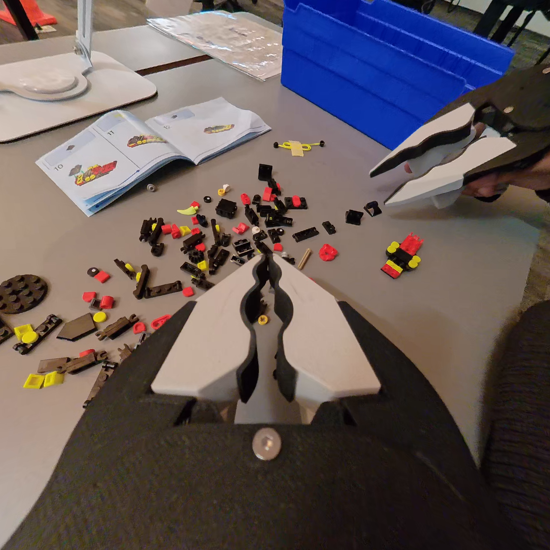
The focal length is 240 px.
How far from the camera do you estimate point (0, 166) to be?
24.1 cm

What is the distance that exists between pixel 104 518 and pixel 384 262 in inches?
10.22

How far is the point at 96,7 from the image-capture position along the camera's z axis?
2313mm

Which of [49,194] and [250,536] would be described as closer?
[250,536]

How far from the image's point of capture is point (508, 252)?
0.935 ft

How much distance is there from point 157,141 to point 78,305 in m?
0.188

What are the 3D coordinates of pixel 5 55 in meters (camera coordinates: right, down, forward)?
(-0.387, -0.315, 0.347)

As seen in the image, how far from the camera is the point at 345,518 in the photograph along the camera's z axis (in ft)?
0.132

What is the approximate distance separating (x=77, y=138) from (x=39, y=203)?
0.089 meters

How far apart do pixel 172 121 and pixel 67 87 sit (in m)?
0.140

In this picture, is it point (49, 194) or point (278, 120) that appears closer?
point (49, 194)

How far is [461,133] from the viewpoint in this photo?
0.787 ft

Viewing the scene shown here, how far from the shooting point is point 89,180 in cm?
23.9

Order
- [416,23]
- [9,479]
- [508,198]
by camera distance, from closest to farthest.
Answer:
[9,479], [508,198], [416,23]

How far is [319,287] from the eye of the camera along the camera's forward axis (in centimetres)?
10.4

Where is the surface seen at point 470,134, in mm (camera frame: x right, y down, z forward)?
(195, -140, 247)

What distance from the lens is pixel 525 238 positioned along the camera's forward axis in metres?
0.304

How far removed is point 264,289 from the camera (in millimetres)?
213

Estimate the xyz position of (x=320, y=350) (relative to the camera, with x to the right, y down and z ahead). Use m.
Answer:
(0.014, 0.024, 0.075)

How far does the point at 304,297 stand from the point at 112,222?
21.8 cm

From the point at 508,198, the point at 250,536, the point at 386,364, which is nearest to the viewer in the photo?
the point at 250,536

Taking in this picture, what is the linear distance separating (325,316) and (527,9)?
1.750 metres

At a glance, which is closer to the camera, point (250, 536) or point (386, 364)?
point (250, 536)
